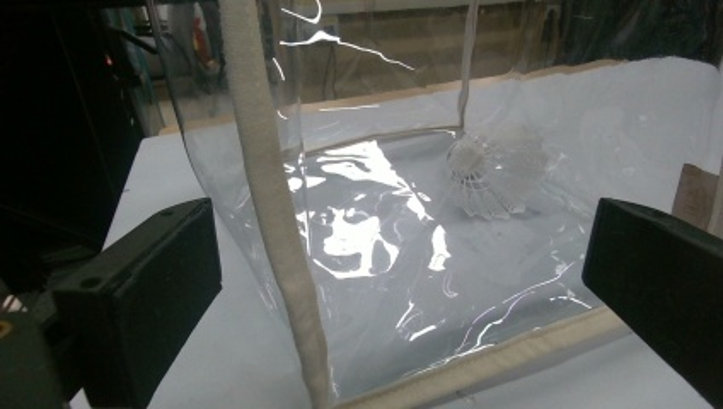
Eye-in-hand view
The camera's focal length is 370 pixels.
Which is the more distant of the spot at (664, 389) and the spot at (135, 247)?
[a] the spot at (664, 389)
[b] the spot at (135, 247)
a
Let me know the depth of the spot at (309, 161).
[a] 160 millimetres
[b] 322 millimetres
b
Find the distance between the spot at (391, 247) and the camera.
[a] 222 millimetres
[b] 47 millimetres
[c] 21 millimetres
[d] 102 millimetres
a
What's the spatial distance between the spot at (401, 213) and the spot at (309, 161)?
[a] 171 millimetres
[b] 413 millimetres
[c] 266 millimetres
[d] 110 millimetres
d
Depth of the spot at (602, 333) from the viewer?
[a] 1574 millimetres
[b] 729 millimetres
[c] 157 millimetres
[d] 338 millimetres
c
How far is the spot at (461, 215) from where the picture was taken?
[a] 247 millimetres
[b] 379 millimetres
a
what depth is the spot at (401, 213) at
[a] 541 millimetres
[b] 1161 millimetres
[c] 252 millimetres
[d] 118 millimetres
c
